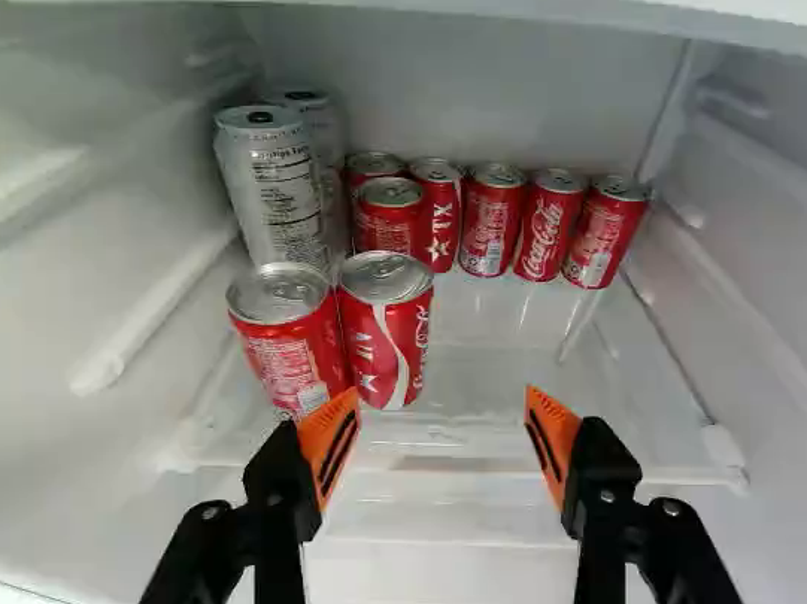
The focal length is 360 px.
### If the red drink can at column 495, row 185 marks the destination, how far should the fridge at column 737, row 354 travel left/right, up/down and forward/back as the camera sees it?
6.5 inches left / 5.8 inches up / 2.6 inches forward.

### The red drink can at column 495, row 185: which way does the neighbour can at column 284, row 312 have to move to get there, right or left?
Right.

### Does the red drink can at column 495, row 185 measure more than 0.9 inches in width? Return a boolean.
True

### The neighbour can at column 284, row 312 stays put; to reach it, must the red drink can at column 495, row 185 move farther from the camera or closer to it?
Closer.

### is the neighbour can at column 284, row 312 down or up from the red drink can at column 495, row 185 in the frame
Down.

